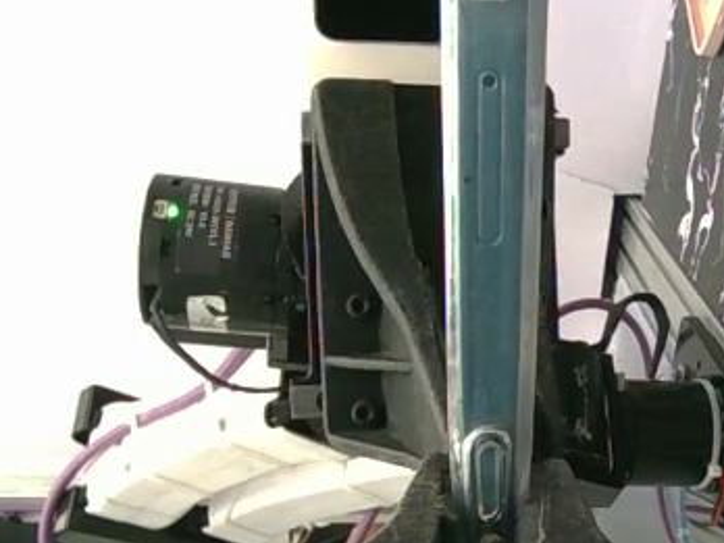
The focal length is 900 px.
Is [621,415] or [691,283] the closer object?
[621,415]

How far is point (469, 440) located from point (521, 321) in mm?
17

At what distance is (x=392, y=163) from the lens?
0.792ft

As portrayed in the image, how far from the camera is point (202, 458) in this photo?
0.477m

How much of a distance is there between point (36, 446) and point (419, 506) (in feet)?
2.587

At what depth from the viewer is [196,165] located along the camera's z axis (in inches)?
29.46

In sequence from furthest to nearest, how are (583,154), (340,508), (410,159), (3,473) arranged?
(3,473) → (583,154) → (340,508) → (410,159)

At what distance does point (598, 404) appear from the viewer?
464mm

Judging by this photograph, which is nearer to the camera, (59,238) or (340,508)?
(340,508)

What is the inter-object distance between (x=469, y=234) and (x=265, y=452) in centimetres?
37.9

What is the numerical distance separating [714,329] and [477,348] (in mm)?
476

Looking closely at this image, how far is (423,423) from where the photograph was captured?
218mm

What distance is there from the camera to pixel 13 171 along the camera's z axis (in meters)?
0.766

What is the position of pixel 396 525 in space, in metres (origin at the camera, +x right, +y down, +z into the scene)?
(0.004, 0.031, 0.109)

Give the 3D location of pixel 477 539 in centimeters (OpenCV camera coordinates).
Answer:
(1.4, 3.2, 10.6)

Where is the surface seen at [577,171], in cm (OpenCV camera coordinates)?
(18.3, -8.5, 75.9)

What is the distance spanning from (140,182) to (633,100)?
0.391m

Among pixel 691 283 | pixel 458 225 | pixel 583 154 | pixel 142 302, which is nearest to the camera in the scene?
pixel 458 225

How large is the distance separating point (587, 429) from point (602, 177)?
354 mm

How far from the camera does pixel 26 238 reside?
78.2cm

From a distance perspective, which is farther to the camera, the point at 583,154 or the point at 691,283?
the point at 583,154

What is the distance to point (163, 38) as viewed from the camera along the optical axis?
0.724 m

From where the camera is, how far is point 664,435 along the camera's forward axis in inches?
18.54
